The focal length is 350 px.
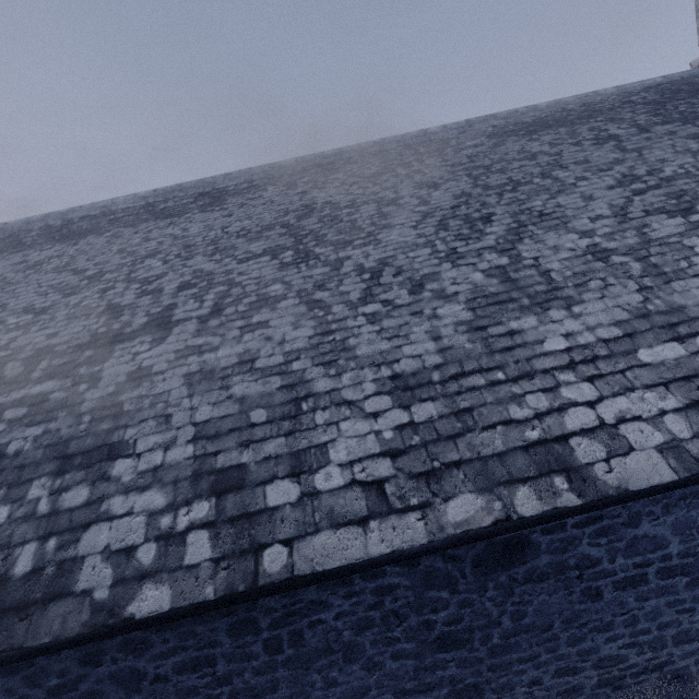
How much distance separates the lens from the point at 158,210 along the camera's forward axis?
8641mm

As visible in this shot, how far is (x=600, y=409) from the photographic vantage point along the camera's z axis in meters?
3.86

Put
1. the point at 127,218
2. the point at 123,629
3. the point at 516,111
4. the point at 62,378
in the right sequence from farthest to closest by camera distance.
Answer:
the point at 516,111
the point at 127,218
the point at 62,378
the point at 123,629

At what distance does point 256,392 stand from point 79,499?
2234mm

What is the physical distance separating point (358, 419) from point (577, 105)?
1038 centimetres

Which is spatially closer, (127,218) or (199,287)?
(199,287)

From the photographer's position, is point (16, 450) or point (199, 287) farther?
point (199, 287)

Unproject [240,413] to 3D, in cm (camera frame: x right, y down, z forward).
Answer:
(-136, 80, 438)

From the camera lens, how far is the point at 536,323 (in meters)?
4.69

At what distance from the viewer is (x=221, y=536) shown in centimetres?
351

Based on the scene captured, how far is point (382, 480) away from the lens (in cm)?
367

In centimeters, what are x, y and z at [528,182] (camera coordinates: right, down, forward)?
(352, -328, 689)

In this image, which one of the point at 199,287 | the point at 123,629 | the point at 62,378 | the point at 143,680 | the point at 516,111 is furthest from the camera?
the point at 516,111

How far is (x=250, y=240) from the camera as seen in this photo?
7020mm

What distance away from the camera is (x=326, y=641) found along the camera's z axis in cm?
351

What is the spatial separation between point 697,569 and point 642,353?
2340mm

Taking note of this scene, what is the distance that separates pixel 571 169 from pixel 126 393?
29.1ft

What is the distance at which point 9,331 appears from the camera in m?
6.20

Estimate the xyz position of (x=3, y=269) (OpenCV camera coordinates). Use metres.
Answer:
(-7.73, -1.80, 7.82)

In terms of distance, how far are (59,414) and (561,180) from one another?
365 inches

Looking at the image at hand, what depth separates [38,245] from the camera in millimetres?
8375

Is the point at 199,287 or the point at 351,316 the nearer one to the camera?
the point at 351,316

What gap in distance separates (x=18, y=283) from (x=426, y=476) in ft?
29.4
